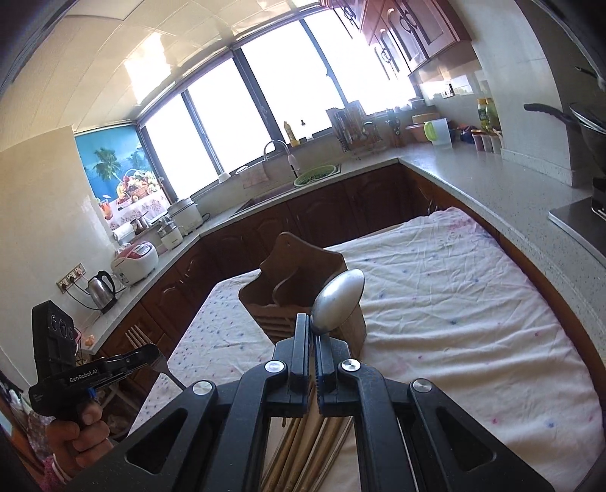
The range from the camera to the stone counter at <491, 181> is 18 inches.
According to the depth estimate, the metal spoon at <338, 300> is 4 inches from the camera.
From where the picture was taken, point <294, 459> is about 8 inches away.
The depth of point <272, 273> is 14 inches.
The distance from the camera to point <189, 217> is 71 inches.
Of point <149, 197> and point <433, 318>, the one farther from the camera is point <149, 197>.
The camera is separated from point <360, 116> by 54 inches.
